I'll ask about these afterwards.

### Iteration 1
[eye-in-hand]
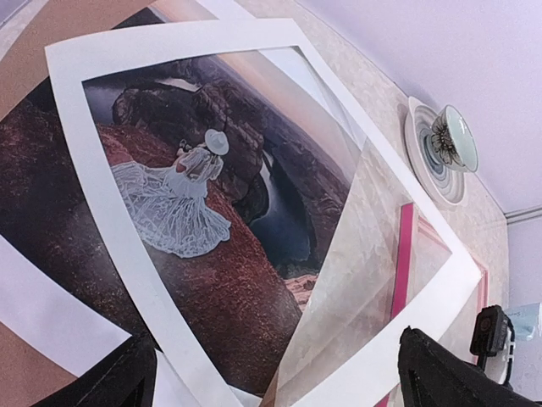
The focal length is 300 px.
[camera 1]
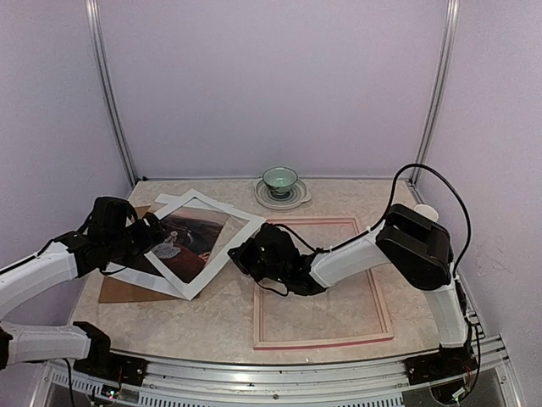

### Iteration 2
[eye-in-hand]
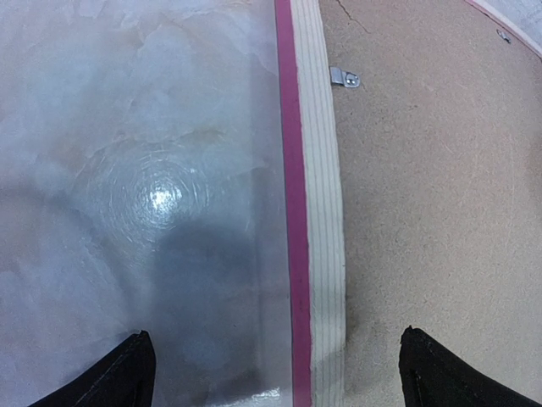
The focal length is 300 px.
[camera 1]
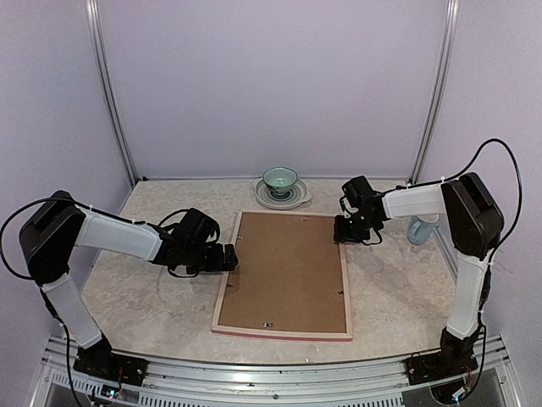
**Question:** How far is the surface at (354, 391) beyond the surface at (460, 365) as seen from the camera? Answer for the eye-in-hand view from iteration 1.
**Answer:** About 0.197 m.

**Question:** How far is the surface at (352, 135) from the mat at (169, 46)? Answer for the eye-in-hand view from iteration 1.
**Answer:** About 0.237 m.

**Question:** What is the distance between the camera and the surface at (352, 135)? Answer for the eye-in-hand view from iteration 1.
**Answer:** About 0.360 m.

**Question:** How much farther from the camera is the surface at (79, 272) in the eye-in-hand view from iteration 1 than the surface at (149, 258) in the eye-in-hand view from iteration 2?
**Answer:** 0.068 m.

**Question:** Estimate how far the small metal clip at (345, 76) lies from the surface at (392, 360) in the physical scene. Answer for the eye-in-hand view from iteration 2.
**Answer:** About 0.127 m.

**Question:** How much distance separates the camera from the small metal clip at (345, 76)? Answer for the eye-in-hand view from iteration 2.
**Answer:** About 0.121 m.

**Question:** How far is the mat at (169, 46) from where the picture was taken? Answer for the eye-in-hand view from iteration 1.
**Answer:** About 0.247 m.

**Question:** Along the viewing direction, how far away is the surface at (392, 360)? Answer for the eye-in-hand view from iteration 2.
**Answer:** About 0.113 m.

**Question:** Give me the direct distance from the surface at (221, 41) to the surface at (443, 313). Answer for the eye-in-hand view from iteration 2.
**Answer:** About 0.165 m.

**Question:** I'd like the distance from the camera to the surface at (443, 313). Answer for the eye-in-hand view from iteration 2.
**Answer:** About 0.124 m.

